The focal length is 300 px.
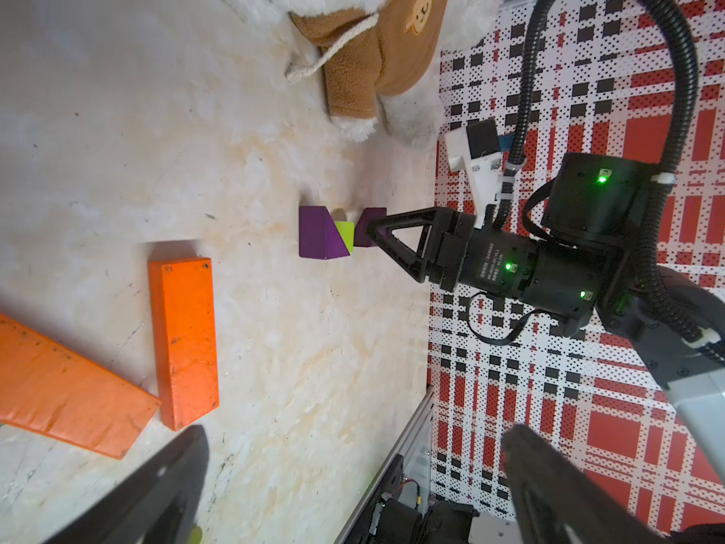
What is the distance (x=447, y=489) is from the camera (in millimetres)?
734

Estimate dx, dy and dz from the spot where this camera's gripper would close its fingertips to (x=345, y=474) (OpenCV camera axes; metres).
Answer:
(-0.019, 0.183, 0.282)

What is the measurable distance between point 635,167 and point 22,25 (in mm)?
344

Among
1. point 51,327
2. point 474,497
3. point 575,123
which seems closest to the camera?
point 51,327

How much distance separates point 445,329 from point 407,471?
0.271 metres

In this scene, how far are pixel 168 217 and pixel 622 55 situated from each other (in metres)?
0.669

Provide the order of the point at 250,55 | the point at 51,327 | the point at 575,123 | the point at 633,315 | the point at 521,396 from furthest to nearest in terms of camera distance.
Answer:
the point at 521,396
the point at 575,123
the point at 633,315
the point at 250,55
the point at 51,327

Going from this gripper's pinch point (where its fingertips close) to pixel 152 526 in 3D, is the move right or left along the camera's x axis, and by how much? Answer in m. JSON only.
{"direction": "left", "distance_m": 0.048}

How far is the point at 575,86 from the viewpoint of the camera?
517 millimetres

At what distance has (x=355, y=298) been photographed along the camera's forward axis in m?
0.360

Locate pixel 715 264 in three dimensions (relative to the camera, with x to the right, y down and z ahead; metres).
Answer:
(0.523, -0.010, 0.468)

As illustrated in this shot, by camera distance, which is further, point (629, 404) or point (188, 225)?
point (629, 404)

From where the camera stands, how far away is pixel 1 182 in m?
0.112

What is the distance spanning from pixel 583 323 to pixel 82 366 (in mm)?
338

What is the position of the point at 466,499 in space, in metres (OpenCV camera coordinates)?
(0.237, 0.489, 0.713)

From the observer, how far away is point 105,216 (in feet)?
0.464

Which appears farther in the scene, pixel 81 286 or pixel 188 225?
pixel 188 225

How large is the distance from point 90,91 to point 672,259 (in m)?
0.703

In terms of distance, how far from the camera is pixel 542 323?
59.1 centimetres

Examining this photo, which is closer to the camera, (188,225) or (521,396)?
(188,225)

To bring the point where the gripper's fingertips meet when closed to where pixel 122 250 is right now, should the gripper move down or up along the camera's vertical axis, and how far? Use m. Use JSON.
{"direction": "up", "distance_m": 0.060}

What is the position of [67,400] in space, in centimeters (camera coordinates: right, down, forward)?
(-12.5, 5.1, 12.6)

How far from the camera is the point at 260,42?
20.9 cm

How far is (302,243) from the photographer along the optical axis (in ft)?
0.863

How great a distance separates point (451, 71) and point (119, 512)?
717 millimetres

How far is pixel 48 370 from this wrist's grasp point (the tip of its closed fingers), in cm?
12.7

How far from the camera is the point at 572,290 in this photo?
259 millimetres
